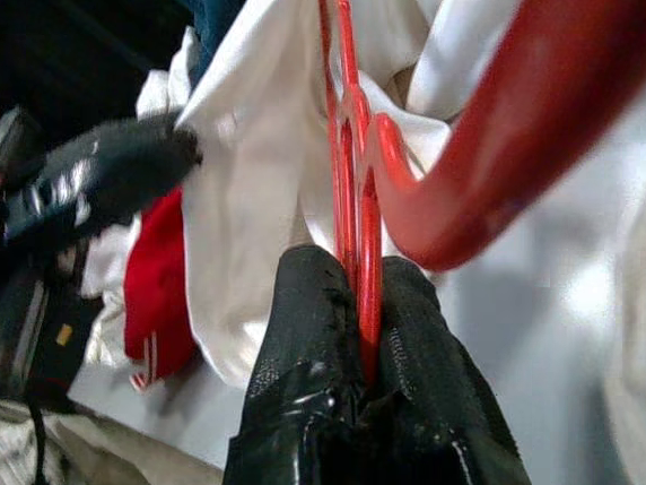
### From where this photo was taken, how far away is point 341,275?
7.8 centimeters

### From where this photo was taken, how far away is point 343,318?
6.7 centimeters

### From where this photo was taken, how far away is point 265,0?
17.0 centimeters

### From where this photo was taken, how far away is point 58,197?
13.9 centimeters

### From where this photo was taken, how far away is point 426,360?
6.3 centimeters

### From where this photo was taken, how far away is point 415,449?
5.6 centimeters

